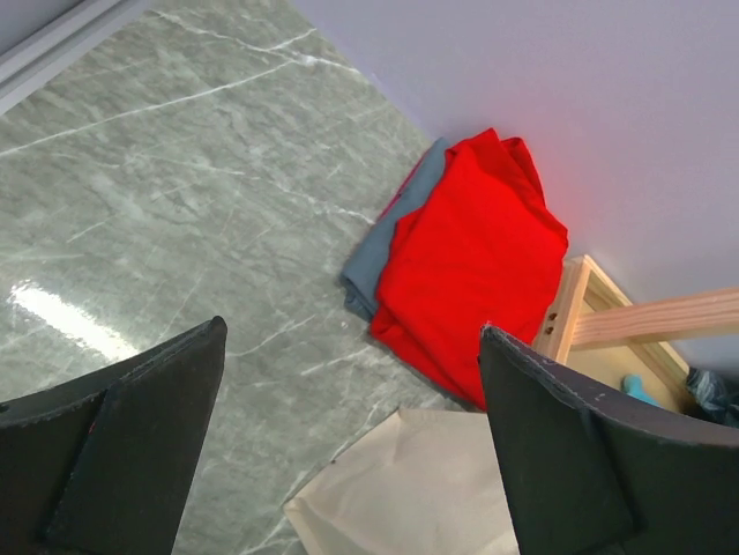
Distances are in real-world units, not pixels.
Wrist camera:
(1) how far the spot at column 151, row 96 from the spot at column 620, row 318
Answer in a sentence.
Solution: The direct distance between the spot at column 151, row 96 and the spot at column 620, row 318 works out to 21.5 inches.
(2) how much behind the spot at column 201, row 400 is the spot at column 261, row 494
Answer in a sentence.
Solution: The difference in camera distance, the spot at column 261, row 494 minus the spot at column 201, row 400, is 9.8 inches.
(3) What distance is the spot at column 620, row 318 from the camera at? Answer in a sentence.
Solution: The spot at column 620, row 318 is at a depth of 20.6 inches.
